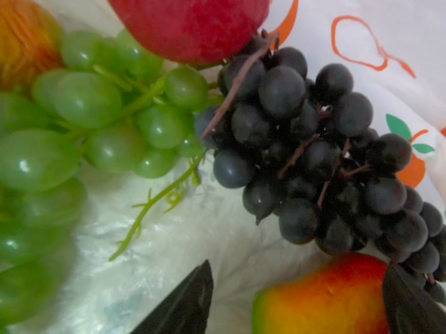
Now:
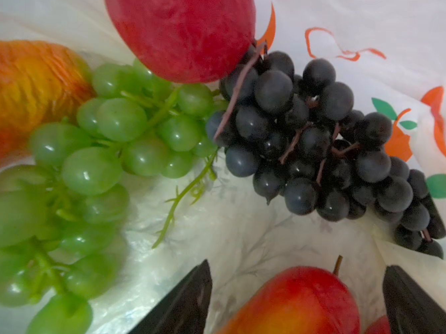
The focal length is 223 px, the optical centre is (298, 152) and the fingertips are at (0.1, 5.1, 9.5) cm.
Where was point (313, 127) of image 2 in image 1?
[321, 141]
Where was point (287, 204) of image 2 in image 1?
[281, 227]
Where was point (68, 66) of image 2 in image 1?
[34, 26]
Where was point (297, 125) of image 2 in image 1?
[303, 136]
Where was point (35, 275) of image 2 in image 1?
out of view
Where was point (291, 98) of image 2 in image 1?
[302, 103]
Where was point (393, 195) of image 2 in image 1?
[405, 232]
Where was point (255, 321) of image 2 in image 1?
out of view
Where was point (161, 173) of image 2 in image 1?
[133, 171]
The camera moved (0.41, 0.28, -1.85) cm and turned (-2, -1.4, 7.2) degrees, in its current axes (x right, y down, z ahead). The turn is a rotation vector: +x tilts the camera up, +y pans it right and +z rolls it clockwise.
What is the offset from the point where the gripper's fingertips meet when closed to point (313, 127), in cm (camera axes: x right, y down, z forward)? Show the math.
Match in image 1: (321, 141)
Lens distortion: small
Without the rotation = (321, 141) rotated by (2, 1.4, -7.2) degrees = (325, 130)
Disparity in x = 325 - 313 = 12 px
Pixels from centre = 325 - 298 = 27 px
Depth = (focal length × move right - pixels from centre × move ahead) / disparity = (223 × 0.41 - 27 × (-1.85)) / 12 = (91.43 - (-49.95)) / 12 = 141.38 / 12 = 11.8 cm
Right of the camera = (x - centre x) × depth / focal length = (313 - 298) × 11.8 / 223 = 0.8 cm
Down from the camera = (y - centre y) × depth / focal length = (127 - 152) × 11.8 / 223 = -1.3 cm
From the fingertips = (right, down, depth) - fingertips = (0.8, -1.3, 11.8) - (0.1, 5.1, 9.5) = (0.7, -6.4, 2.3) cm
Would the fingertips close on that exact spot? no
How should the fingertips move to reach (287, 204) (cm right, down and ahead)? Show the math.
Match in image 1: (281, 227)
Lens distortion: small
Without the rotation = (281, 227) rotated by (2, 1.4, -7.2) degrees = (296, 220)
Disparity in y = 220 - 204 = 16 px
Pixels from centre = 220 - 152 = 68 px
Depth = (focal length × move down - pixels from centre × move ahead) / disparity = (223 × 0.28 - 68 × (-1.85)) / 16 = (62.44 - (-125.8)) / 16 = 188.24 / 16 = 11.8 cm
Right of the camera ≈ -0.6 cm
Down from the camera ≈ 2.5 cm
From the fingertips = (right, down, depth) - fingertips = (-0.6, 2.5, 11.8) - (0.1, 5.1, 9.5) = (-0.7, -2.6, 2.3) cm
Would the fingertips close on that exact spot? no
